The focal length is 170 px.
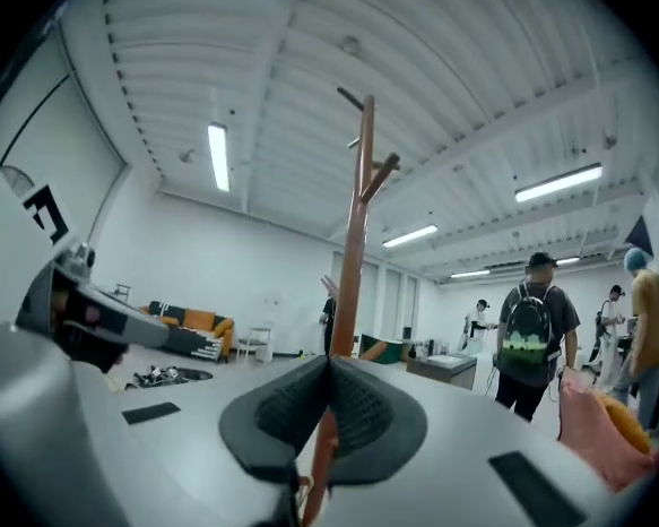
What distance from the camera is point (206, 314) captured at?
10.031 feet

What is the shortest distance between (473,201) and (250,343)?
4.744m

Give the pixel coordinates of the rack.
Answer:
(357, 240)

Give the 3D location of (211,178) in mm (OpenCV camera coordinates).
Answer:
(-2392, -1765, 2907)

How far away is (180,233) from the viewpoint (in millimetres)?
3164

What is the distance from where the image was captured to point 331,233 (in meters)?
4.511

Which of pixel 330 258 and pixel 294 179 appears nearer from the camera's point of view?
pixel 294 179

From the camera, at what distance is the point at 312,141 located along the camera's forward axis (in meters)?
2.095

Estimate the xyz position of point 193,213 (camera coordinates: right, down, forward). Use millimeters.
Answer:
(-3193, -1213, 3352)

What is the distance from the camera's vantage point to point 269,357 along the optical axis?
3325 mm

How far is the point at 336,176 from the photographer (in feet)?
8.902

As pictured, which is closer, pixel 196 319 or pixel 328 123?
pixel 328 123

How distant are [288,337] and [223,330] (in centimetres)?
159.4

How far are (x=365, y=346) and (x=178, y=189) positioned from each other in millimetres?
6305

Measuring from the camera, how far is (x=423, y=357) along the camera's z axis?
1.655 metres

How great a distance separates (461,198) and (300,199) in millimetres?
3096

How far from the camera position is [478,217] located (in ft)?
9.237

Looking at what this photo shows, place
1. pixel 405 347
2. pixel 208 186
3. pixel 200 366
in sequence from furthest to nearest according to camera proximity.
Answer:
pixel 405 347 > pixel 208 186 > pixel 200 366
